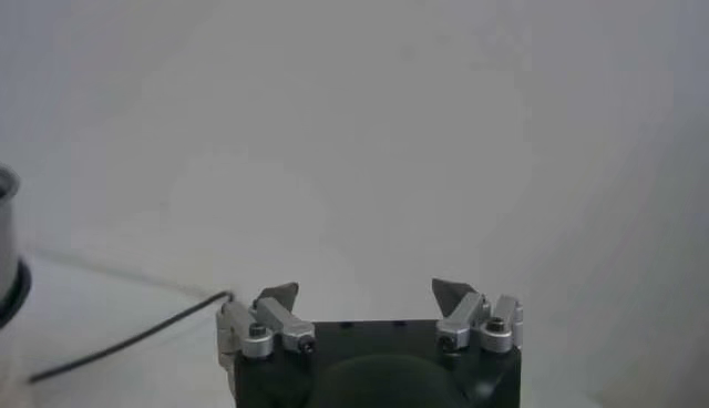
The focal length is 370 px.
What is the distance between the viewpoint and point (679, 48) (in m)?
0.394

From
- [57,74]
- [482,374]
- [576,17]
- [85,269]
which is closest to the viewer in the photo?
[482,374]

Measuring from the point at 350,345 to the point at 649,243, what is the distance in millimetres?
473

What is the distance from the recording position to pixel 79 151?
49.7 centimetres

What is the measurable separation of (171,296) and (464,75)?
0.492m

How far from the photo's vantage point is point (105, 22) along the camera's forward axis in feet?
1.433

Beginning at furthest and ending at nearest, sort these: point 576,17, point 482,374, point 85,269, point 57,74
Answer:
point 85,269 → point 57,74 → point 576,17 → point 482,374

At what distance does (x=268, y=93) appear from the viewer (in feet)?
1.466

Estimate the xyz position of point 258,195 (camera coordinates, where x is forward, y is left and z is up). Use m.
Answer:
(0.489, 0.133, 0.017)

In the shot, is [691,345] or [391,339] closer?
[391,339]

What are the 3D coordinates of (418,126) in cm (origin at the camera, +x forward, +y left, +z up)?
(44.1, -7.2, 9.8)

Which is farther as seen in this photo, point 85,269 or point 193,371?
point 85,269

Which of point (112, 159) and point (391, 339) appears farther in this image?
point (112, 159)

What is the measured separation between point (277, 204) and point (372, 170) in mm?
136

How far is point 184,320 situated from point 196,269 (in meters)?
0.079

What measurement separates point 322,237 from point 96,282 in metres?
0.341

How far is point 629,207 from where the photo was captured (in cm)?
44.2

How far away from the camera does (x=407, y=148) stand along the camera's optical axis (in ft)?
1.476

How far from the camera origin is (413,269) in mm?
492

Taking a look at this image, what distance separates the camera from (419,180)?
460 millimetres

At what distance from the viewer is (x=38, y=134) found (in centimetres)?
49.5

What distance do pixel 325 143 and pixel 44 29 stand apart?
1.205 feet

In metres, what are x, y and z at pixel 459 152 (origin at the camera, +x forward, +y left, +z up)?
(0.445, -0.122, 0.068)
